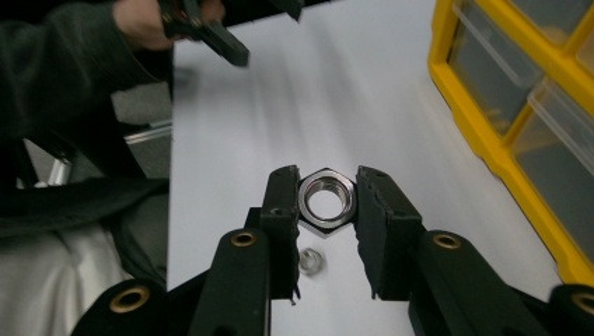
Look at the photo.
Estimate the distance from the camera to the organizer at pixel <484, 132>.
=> 27.9 centimetres
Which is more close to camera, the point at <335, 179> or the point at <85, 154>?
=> the point at <335, 179>
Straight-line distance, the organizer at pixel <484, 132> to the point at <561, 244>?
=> 10.8 centimetres
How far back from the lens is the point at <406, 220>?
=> 7.1 centimetres
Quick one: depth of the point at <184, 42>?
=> 47.4 centimetres
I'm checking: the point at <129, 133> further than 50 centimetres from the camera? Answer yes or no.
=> yes
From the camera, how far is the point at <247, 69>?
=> 41.7 centimetres
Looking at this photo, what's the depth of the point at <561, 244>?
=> 21.9 centimetres
